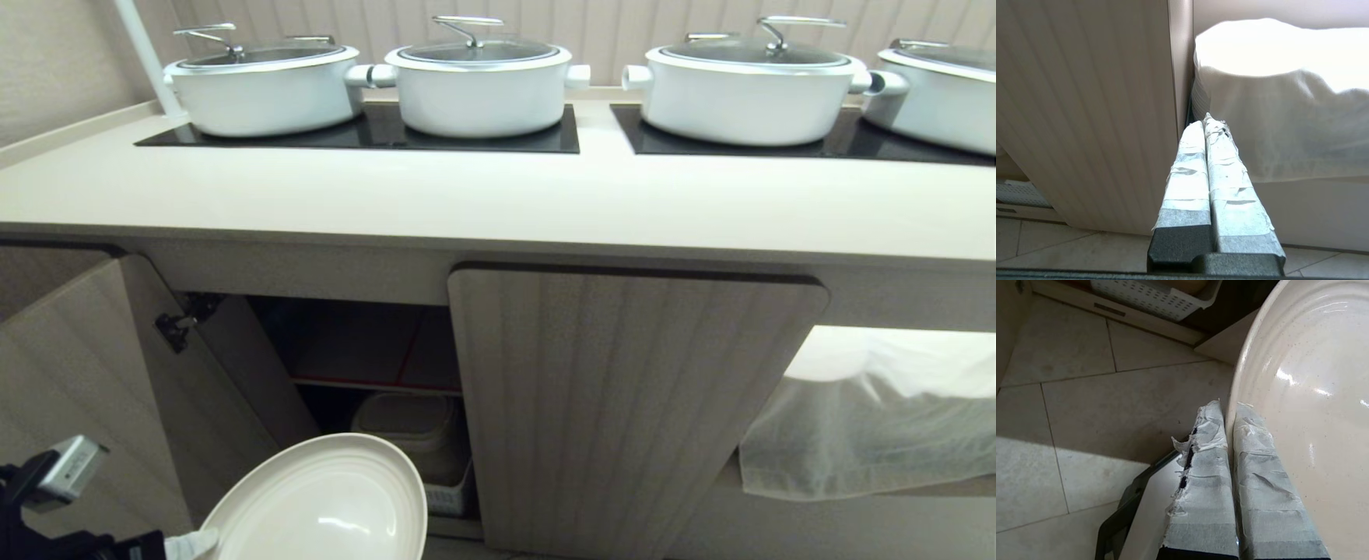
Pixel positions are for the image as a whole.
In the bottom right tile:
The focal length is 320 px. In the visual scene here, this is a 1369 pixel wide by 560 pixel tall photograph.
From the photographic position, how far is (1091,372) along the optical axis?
803 millimetres

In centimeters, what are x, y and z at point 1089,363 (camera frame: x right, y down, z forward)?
(-23.1, -13.9, 80.2)

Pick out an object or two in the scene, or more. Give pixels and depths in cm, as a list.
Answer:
- tiled floor (1084, 413): 79.6 cm

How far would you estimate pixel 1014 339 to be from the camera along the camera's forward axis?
2.250ft

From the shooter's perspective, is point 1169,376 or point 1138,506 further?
point 1169,376

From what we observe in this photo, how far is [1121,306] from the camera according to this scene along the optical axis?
28.01 inches

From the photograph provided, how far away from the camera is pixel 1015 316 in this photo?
65.0 cm

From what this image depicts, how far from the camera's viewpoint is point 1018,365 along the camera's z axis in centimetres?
75.6

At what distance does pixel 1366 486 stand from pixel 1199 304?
524mm

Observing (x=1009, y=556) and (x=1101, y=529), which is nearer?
(x=1101, y=529)

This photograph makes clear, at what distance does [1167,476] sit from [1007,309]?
0.423m

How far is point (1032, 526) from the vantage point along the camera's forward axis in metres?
0.745

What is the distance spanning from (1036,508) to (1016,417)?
219 mm

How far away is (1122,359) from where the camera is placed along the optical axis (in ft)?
2.710

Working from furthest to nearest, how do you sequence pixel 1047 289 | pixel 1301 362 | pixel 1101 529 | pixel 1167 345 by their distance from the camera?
pixel 1167 345 → pixel 1047 289 → pixel 1101 529 → pixel 1301 362

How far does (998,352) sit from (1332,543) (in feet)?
2.169

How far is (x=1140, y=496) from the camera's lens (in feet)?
1.968

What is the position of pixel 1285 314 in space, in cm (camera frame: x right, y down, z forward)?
(4.6, -4.7, 13.8)
